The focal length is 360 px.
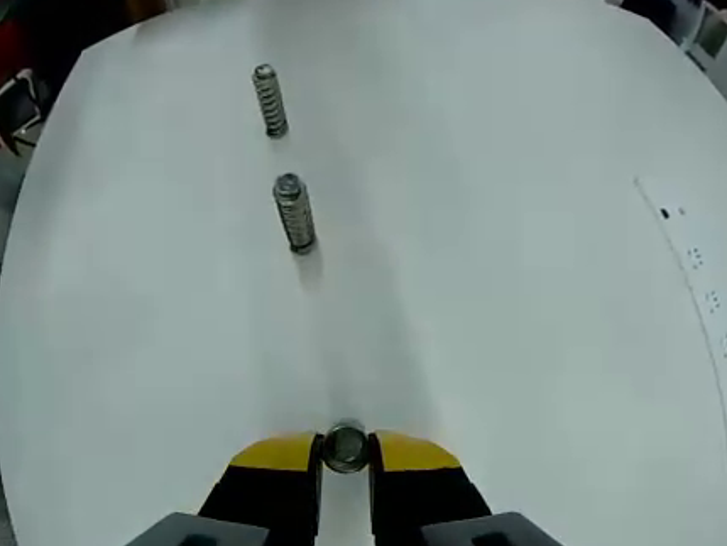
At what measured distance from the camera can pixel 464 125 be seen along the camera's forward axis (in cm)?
25.0

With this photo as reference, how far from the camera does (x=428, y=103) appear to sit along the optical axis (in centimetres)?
25.9

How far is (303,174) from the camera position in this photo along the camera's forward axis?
22.5 centimetres

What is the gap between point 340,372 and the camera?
176 mm

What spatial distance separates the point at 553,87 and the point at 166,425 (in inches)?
16.49

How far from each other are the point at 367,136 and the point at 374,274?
10.7 centimetres

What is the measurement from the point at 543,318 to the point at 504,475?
3.60 inches

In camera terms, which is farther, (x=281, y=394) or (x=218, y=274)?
(x=218, y=274)

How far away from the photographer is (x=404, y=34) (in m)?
0.306

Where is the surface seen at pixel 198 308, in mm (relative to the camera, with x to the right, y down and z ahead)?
(-93, 20, 186)

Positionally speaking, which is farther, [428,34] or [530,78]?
[428,34]

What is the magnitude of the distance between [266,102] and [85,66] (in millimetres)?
363

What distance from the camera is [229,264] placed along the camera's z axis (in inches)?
7.78

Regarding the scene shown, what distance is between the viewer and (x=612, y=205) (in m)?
0.228

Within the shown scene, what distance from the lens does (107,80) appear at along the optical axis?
28.7 cm

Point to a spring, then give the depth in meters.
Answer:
(342, 450), 0.113 meters

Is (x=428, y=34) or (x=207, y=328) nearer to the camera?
(x=207, y=328)

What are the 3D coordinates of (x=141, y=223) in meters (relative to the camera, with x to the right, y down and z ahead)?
(-0.150, -0.034, 0.208)
